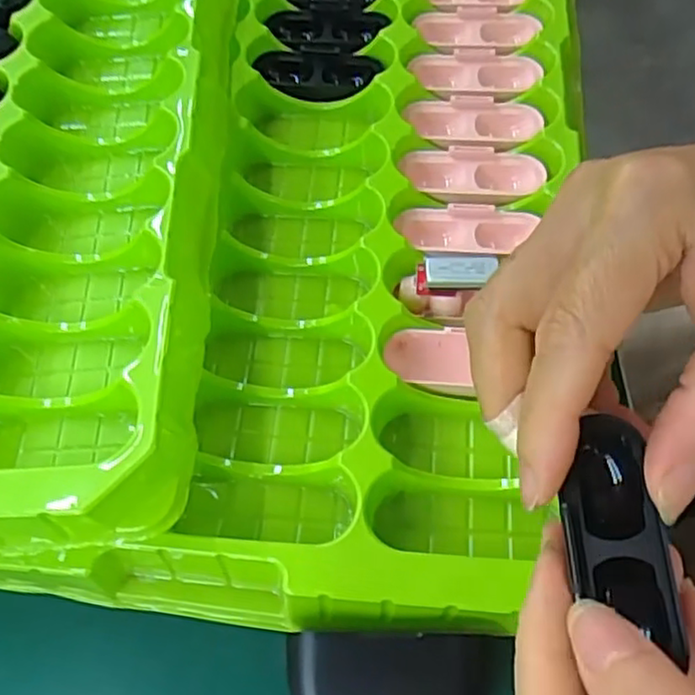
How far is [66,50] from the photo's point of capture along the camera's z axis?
31.7 centimetres

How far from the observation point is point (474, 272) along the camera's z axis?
10.33 inches

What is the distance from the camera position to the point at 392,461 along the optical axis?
0.754 feet

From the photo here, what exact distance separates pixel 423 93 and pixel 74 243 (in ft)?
0.570

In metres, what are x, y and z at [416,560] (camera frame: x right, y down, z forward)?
(0.022, 0.068, 0.214)

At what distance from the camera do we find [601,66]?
1.389 m

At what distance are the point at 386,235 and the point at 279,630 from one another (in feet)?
0.509

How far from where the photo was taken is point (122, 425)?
235 mm

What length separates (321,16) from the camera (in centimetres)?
35.3

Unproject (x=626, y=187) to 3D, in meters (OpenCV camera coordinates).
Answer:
(0.066, -0.038, 0.158)

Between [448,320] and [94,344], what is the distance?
0.140m

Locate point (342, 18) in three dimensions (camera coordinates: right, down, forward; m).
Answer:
(-0.003, -0.173, 0.351)

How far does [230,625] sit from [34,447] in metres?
0.092

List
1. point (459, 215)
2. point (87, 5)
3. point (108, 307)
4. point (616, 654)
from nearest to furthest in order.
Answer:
point (616, 654), point (108, 307), point (459, 215), point (87, 5)

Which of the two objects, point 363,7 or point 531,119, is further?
point 363,7

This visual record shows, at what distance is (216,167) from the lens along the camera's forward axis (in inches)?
11.24

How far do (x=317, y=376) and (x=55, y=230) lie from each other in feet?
0.420

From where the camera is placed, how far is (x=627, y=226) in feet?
0.510

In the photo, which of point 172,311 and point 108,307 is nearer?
point 172,311

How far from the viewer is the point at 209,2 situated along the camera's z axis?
320 millimetres

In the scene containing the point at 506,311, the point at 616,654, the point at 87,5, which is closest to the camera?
the point at 616,654

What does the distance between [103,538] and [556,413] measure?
14.8 cm
